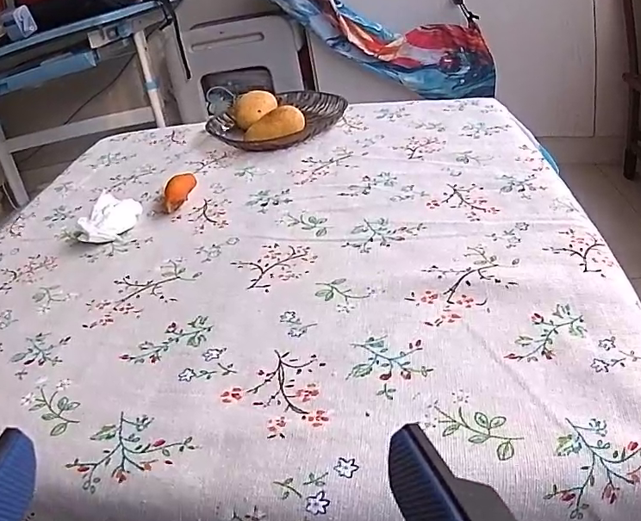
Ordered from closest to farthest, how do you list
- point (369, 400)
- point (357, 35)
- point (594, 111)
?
1. point (369, 400)
2. point (357, 35)
3. point (594, 111)

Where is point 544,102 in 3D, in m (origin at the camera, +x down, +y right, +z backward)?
(-0.430, 0.629, -1.322)

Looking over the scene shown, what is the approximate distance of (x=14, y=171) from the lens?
151.4cm

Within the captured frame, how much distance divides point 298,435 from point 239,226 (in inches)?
8.01

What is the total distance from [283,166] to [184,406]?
286mm

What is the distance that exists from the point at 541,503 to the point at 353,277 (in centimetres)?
17.1

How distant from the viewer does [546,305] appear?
26.0cm

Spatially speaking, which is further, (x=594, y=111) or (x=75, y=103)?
(x=75, y=103)

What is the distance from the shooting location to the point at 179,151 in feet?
1.778

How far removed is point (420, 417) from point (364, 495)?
4.4 cm

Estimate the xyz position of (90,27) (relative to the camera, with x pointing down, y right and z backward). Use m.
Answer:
(-0.539, -0.491, -1.035)

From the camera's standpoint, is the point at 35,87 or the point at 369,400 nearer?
the point at 369,400

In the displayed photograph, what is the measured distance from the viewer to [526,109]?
1338 millimetres

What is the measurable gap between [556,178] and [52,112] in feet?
5.395

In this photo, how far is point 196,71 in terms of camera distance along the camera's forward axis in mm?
1323

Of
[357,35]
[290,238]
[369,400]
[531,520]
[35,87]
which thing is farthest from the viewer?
[35,87]

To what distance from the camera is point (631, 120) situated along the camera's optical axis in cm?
125.1

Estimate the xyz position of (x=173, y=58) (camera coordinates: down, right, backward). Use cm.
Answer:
(-54.4, -36.8, -129.8)

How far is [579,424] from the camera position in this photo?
0.622ft

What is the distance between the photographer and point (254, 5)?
1426mm

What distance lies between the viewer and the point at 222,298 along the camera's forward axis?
306 millimetres

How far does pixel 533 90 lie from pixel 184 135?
1088mm

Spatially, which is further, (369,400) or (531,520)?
(369,400)
